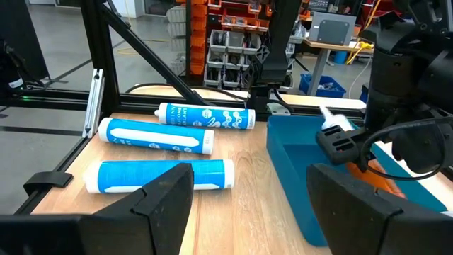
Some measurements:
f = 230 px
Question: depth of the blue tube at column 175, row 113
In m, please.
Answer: about 0.50 metres

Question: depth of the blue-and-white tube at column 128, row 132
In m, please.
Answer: about 0.42 metres

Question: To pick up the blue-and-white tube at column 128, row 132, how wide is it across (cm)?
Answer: about 5 centimetres

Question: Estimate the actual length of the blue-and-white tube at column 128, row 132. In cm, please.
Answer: about 21 centimetres

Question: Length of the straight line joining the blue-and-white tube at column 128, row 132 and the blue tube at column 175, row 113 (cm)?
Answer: about 11 centimetres

